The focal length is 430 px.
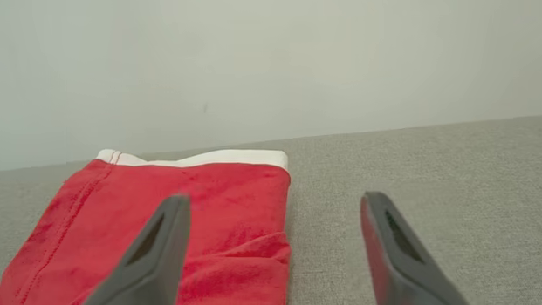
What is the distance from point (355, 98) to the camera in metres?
0.64

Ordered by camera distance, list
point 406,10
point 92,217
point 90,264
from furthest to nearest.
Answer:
point 406,10 > point 92,217 > point 90,264

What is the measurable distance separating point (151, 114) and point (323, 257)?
477mm

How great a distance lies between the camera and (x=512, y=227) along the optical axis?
11.05 inches

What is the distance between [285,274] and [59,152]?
23.52 inches

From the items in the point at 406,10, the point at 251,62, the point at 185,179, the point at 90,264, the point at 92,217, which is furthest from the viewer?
the point at 251,62

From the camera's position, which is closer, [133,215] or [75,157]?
[133,215]

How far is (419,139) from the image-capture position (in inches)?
17.16

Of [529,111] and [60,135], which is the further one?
[60,135]

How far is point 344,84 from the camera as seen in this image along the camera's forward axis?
63.5 centimetres

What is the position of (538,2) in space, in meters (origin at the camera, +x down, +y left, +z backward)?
(-0.204, -0.361, -0.569)

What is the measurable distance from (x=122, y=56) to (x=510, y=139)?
0.53 metres

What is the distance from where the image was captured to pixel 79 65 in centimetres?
66.1

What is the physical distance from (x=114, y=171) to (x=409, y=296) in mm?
269

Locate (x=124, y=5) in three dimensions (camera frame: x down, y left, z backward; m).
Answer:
(-0.206, 0.205, -0.624)

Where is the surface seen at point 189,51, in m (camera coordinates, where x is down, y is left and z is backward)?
(-0.147, 0.117, -0.640)

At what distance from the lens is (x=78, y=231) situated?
26.6cm

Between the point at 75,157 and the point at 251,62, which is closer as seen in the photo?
the point at 251,62

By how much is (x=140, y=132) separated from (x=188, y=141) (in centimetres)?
7.7

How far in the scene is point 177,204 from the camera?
0.340 feet

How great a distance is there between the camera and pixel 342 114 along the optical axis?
2.136 ft

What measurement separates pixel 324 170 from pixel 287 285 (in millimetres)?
154

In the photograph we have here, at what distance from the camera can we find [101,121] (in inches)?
27.19
